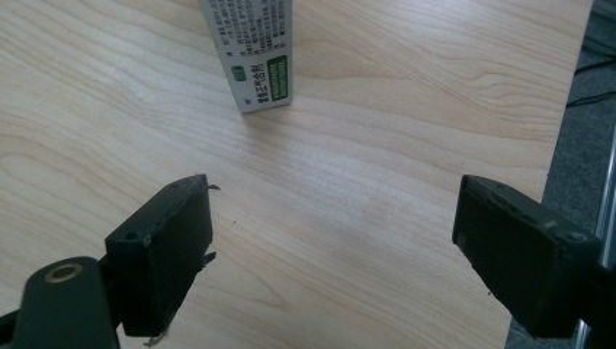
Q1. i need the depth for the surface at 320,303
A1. About 14.3 cm.

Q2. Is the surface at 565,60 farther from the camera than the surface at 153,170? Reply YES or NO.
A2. YES

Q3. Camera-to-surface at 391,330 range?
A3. It's 14.3 cm away.

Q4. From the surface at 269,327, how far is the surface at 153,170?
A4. Roughly 9.1 cm in a straight line.

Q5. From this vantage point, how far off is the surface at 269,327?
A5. 13.9 cm or so.

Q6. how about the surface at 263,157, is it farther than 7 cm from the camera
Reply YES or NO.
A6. YES

